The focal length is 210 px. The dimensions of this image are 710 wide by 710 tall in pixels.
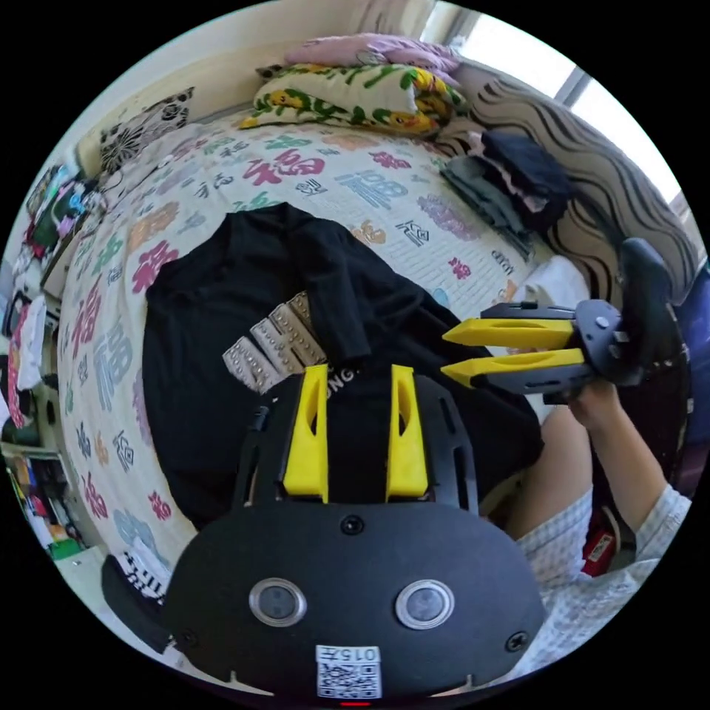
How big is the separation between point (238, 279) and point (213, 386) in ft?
0.597

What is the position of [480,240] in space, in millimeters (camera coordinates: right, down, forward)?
(319, -312, 425)

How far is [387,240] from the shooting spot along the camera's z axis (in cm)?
37.0

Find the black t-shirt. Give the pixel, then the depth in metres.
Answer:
(200, 325), 0.284 metres

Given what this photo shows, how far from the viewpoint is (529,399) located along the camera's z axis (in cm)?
33.7

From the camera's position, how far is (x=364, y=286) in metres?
0.314

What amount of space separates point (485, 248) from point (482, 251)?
0.086 feet

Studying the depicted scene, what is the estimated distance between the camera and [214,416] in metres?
0.256

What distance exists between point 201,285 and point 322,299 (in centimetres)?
23.4

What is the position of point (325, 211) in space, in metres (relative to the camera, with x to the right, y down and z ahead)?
(-0.066, -0.320, 0.371)

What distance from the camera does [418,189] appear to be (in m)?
0.445

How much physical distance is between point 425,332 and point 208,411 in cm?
35.3

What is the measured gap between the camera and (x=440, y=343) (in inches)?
12.32

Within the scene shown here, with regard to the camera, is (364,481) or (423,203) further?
(423,203)

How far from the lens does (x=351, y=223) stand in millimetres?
369

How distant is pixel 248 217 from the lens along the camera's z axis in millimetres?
321

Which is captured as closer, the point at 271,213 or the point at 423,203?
the point at 271,213

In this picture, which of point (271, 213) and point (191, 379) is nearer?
point (191, 379)
